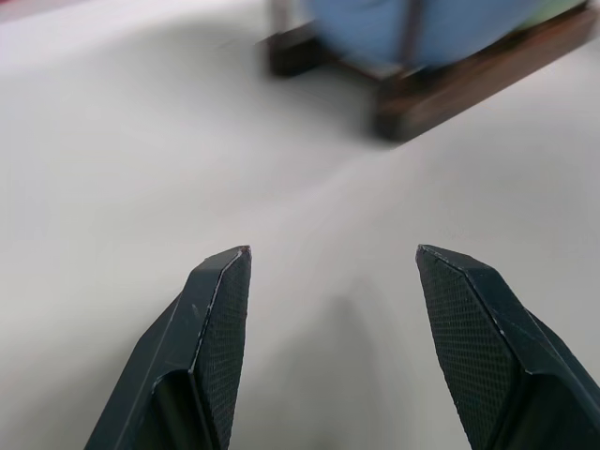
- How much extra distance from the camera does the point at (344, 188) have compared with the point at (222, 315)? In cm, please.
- 9.4 centimetres.
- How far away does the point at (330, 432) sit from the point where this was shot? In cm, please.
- 9.5 centimetres.
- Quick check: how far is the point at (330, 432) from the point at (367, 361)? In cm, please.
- 2.3 centimetres.
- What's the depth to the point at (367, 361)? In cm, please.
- 11.0 centimetres.
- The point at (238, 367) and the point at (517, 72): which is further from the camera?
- The point at (517, 72).
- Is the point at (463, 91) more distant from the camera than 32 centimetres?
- No.
